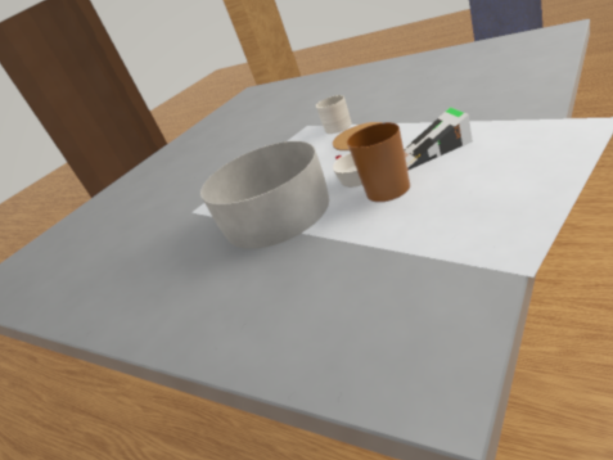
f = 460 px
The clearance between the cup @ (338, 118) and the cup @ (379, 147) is 0.233m.
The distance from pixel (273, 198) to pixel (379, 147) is 0.139m.
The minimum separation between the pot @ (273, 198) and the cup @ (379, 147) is 0.044m.
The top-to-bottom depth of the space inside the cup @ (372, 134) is 0.077m.
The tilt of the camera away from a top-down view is 60°.
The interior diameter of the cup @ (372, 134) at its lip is 0.064m.
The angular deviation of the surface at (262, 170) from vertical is 3°.
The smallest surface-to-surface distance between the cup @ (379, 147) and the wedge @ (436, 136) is 0.009m.
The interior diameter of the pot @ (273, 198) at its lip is 0.160m.
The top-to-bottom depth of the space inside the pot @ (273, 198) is 0.070m.
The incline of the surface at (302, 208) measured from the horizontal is 86°.
